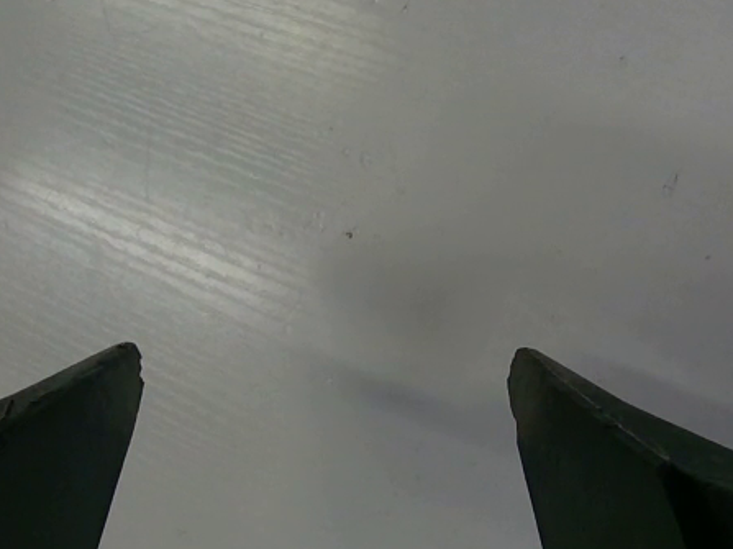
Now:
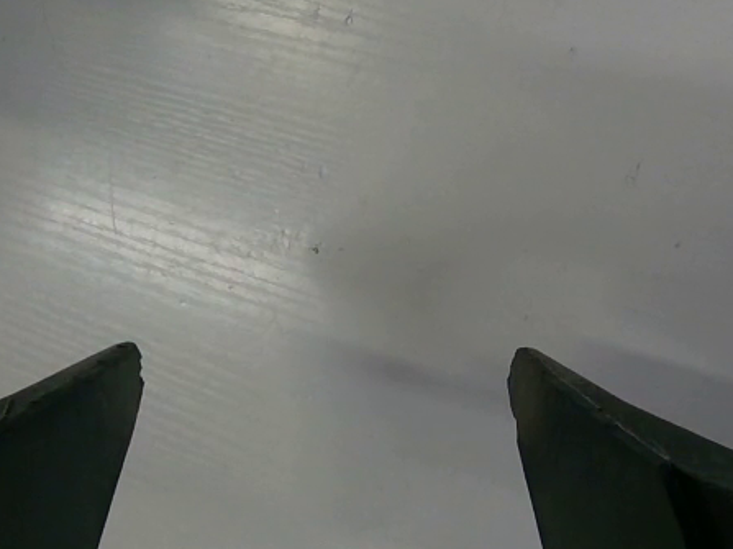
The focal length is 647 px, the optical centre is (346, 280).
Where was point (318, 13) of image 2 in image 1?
[375, 1]
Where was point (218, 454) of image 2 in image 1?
[230, 433]
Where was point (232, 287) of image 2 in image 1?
[261, 266]
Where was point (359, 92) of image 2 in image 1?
[409, 82]
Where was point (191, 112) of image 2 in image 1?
[237, 87]
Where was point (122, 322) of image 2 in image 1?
[145, 292]
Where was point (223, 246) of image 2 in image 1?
[257, 224]
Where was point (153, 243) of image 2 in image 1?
[185, 215]
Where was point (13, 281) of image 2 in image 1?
[37, 243]
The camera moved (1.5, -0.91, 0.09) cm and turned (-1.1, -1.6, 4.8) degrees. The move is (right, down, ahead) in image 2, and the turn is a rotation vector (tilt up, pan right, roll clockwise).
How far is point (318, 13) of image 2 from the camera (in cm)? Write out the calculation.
In image 1: (375, 1)
Lens distortion: small
With the camera's turn undone = (375, 1) rotated by (1.1, 1.6, -4.8) degrees = (369, -16)
Shift in x = 369 - 318 = 51 px
Pixels from centre = 369 - 346 = 23 px
Depth = (focal length × move right - pixels from centre × move ahead) / shift = (647 × 1.5 - 23 × 0.09) / 51 = (970.5 - 2.07) / 51 = 968.43 / 51 = 19.0 cm
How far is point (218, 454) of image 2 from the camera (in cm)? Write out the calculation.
In image 1: (230, 433)
Lens distortion: small
With the camera's turn undone = (230, 433) rotated by (1.1, 1.6, -4.8) degrees = (262, 428)
Shift in x = 262 - 218 = 44 px
Pixels from centre = 262 - 346 = -84 px
Depth = (focal length × move right - pixels from centre × move ahead) / shift = (647 × 1.5 - (-84) × 0.09) / 44 = (970.5 - (-7.56)) / 44 = 978.06 / 44 = 22.2 cm
